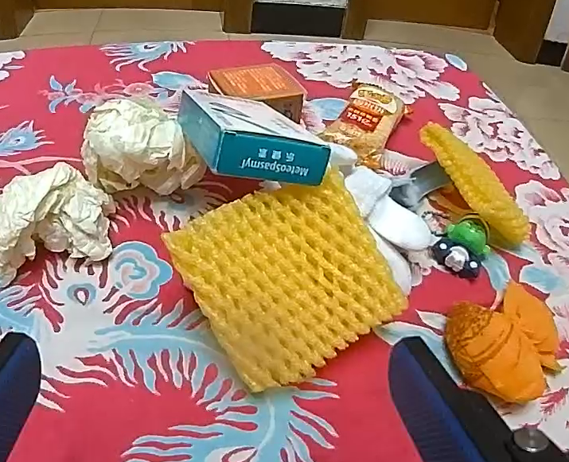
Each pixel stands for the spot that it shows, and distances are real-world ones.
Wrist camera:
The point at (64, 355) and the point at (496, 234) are 9.8 in apart.
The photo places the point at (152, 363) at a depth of 8.0 in.
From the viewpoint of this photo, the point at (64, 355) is 7.7 in away.
